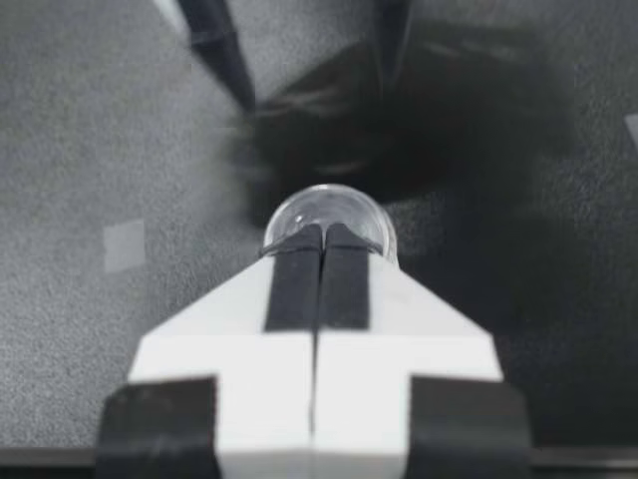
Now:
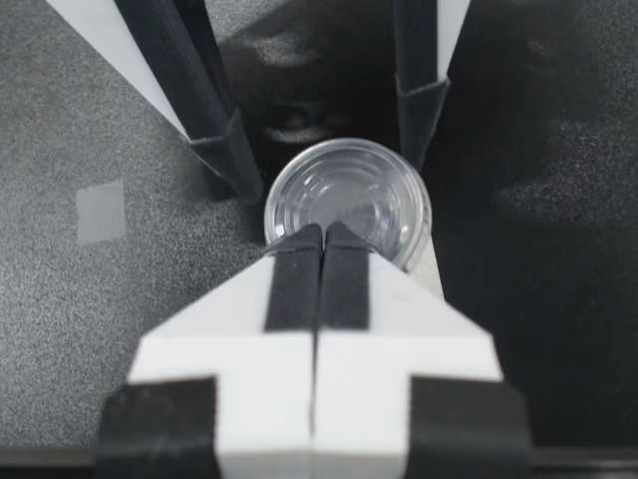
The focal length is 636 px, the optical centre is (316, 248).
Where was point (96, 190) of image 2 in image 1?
[120, 227]
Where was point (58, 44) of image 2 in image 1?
[91, 107]
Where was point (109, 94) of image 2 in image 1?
[133, 148]
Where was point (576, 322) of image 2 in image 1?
[514, 335]
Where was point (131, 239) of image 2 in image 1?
[149, 267]
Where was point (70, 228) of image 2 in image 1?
[98, 258]
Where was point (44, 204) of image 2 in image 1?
[76, 238]
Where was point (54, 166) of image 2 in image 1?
[85, 207]
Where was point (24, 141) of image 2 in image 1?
[60, 186]
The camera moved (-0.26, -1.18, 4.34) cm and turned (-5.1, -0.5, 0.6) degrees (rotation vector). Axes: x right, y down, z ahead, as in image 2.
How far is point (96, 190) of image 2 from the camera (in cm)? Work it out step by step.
In image 1: (120, 227)
Lens distortion: small
Without the rotation = (120, 227) rotated by (5.1, 0.5, -0.6) degrees = (124, 172)
Disparity in x = 124 - 96 = 28 px
Pixels from centre = 124 - 316 = -192 px
Depth = (focal length * move right - pixels from centre * move ahead) / disparity = (636 * (-0.26) - (-192) * 4.34) / 28 = (-165.36 - (-833.28)) / 28 = 667.92 / 28 = 23.9 cm
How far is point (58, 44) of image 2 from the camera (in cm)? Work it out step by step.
In image 1: (91, 107)
Lens distortion: small
Without the rotation = (91, 107) rotated by (5.1, 0.5, -0.6) degrees = (90, 49)
Disparity in x = 90 - 58 = 32 px
Pixels from centre = 90 - 316 = -226 px
Depth = (focal length * move right - pixels from centre * move ahead) / disparity = (636 * (-0.26) - (-226) * 4.34) / 32 = (-165.36 - (-980.84)) / 32 = 815.48 / 32 = 25.5 cm
